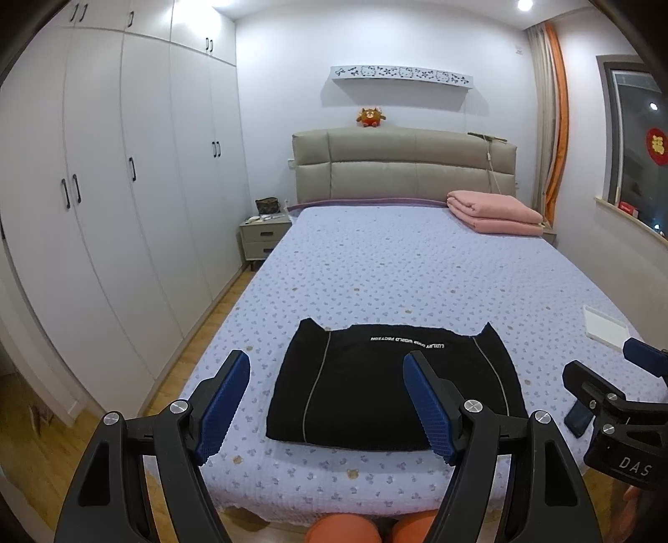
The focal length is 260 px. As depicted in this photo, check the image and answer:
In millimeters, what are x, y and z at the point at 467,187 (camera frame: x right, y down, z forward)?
(1122, -781, 1775)

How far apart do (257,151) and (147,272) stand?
1.515m

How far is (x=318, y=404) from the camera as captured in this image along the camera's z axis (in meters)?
0.449

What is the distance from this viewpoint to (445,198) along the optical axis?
1.826 m

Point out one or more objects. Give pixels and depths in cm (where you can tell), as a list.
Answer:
- nightstand (262, 238): 209.3 cm
- bed (417, 267): 102.9 cm
- folded pink blanket (494, 211): 134.2 cm
- black garment (388, 386)

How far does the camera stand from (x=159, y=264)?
1201 millimetres

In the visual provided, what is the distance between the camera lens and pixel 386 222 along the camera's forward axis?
1.574 metres

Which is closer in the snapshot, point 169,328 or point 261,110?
point 169,328

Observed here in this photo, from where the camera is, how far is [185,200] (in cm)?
137.5

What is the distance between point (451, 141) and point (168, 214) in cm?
211.2

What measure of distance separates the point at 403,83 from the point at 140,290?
8.124ft

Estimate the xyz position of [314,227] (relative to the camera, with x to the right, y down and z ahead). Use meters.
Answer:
(-0.096, -0.344, 1.551)

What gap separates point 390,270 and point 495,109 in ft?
6.968

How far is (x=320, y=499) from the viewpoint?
32.7cm

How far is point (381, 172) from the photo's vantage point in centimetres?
183.2

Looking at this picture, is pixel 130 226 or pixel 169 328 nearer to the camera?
pixel 130 226

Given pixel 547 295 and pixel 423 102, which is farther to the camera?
pixel 423 102

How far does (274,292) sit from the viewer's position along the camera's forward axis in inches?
36.27
